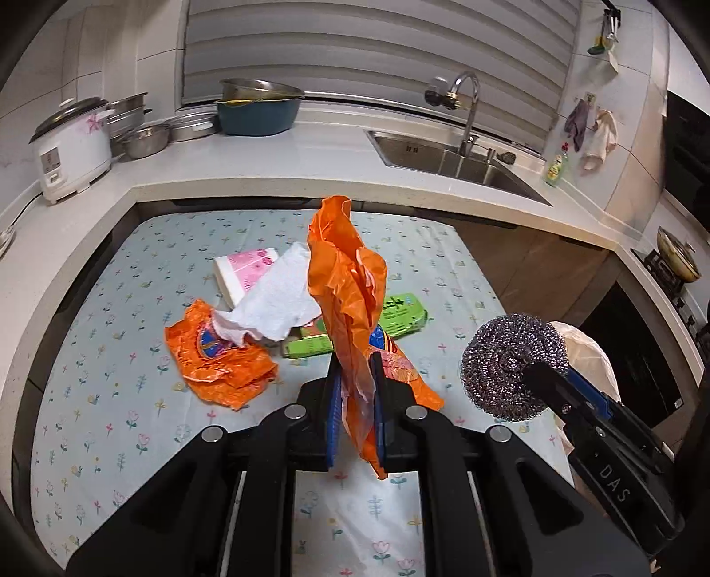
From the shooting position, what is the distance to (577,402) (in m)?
0.100

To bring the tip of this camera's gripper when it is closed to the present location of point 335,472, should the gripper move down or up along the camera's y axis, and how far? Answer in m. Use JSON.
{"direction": "down", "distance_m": 0.130}

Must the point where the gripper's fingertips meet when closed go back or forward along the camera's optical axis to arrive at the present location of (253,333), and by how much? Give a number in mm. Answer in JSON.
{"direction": "forward", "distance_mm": 129}

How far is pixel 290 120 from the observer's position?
0.717 m

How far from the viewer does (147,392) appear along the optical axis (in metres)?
0.218

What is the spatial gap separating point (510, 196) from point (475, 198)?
0.567 feet

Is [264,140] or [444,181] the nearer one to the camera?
[444,181]

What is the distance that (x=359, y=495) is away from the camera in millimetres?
190

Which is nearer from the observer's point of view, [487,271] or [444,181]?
[444,181]

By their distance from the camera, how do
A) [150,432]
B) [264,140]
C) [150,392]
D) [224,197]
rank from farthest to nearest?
[264,140], [224,197], [150,392], [150,432]

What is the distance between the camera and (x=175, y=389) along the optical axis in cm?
23.1

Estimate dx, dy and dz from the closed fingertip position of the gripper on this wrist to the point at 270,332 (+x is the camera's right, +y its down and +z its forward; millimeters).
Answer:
(-86, 10, 133)

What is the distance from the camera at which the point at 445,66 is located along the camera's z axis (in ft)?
2.528

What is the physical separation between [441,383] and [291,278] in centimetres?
21.7

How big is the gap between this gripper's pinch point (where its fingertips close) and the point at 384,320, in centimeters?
19.2

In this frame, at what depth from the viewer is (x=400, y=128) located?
3.010 feet

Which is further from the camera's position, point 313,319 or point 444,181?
point 444,181

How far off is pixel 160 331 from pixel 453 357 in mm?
368

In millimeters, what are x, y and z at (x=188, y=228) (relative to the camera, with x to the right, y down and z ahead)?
(-317, -113, 438)

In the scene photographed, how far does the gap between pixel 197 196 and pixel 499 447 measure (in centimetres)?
57.9

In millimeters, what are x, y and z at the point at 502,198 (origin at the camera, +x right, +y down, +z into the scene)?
(365, -224, 589)

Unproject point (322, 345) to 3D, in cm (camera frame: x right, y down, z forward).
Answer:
(-3.6, 6.2, 28.8)

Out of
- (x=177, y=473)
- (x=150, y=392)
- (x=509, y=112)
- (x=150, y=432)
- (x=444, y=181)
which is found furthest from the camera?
(x=509, y=112)

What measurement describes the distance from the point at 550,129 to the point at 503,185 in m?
0.603

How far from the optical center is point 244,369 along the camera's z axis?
24.9cm

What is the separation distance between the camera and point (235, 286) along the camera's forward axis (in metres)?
0.303

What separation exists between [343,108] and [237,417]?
102.5 cm
